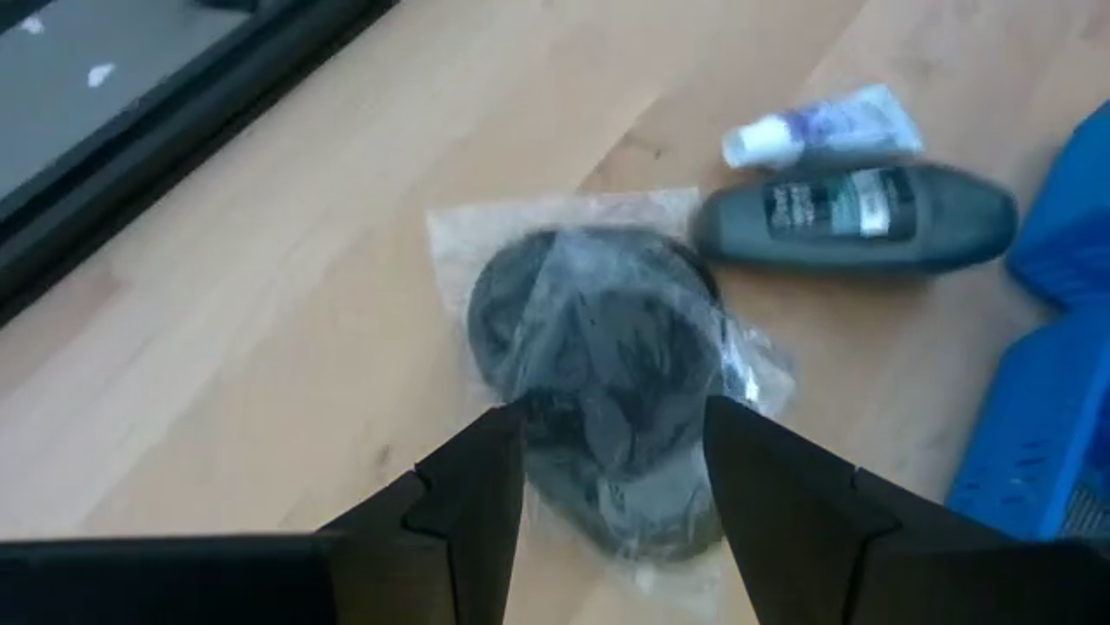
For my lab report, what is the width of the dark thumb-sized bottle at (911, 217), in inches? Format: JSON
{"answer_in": 1.4}
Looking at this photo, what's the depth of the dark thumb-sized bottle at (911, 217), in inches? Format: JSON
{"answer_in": 7.6}
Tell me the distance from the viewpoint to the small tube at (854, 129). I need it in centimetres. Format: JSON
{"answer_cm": 23.2}
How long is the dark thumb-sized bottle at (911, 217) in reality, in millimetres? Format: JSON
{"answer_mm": 114}
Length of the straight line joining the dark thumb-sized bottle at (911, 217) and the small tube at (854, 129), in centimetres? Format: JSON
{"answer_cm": 5.7}
